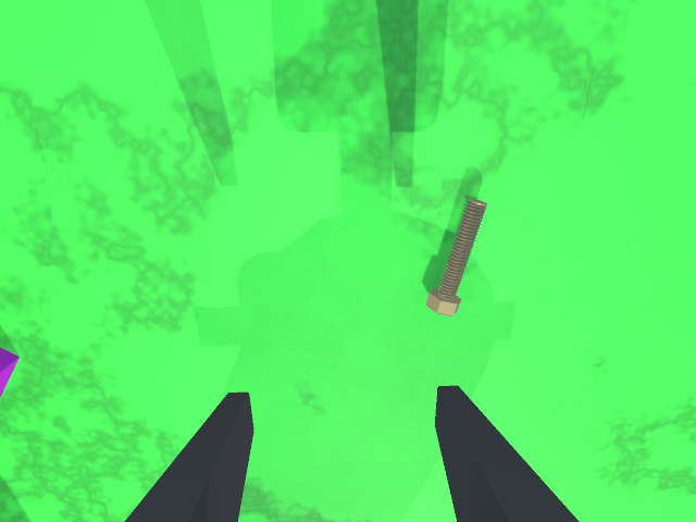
Vertically, in the tool's frame, how far is it from the tool tip's line to the bolt (m)?
0.025 m up relative to the gripper axis.
If you want to line up with the bolt, is it a left or a right move?
The answer is right.
Estimate the gripper-frame move that brings the fingertips to the spot at pixel [322, 415]. (in m)
Move the gripper 0.008 m to the left, 0.040 m down and 0.041 m forward.
how much to move the arm left or right and up or down so it lines up with the spot at pixel [317, 320]
(in m)
You'd go 0.009 m to the left and 0.001 m up.
How much higher or lower than the tool line is the spot at pixel [580, 508], as seen by the wrist camera (m)?
About 0.090 m down.
The spot at pixel [580, 508] is on the left or the right of the end effector?
The answer is right.
